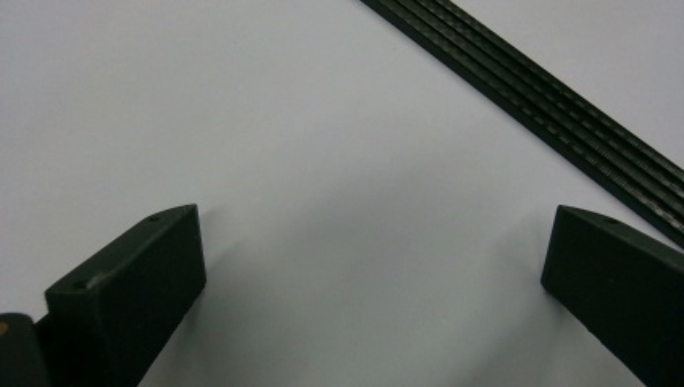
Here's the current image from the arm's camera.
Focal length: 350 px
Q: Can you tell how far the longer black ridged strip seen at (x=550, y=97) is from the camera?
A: 12.2 cm
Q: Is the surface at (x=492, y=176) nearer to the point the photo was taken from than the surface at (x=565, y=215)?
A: No
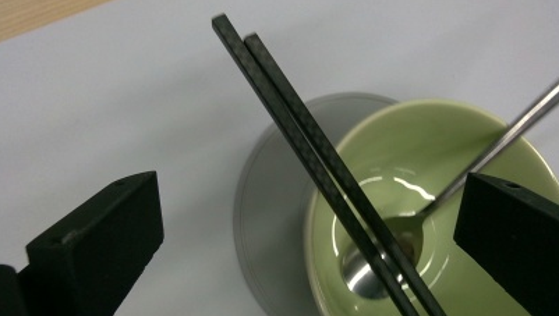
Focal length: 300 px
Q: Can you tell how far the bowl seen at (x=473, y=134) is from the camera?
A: 14.3 cm
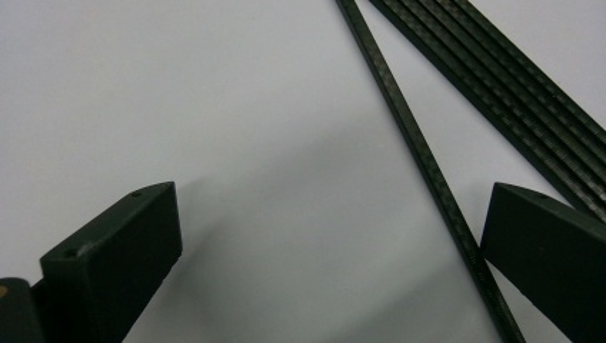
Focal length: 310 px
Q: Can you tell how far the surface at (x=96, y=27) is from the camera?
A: 13.7 cm
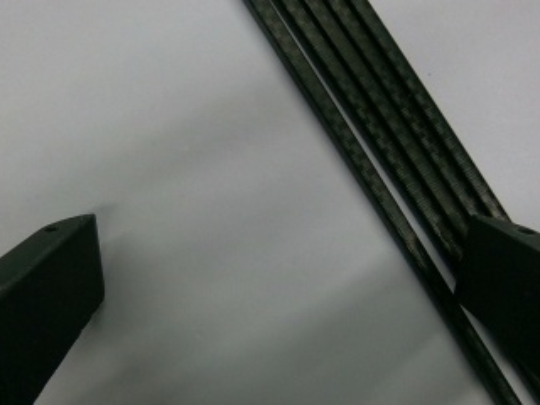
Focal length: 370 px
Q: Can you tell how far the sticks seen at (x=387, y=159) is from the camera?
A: 10.6 cm
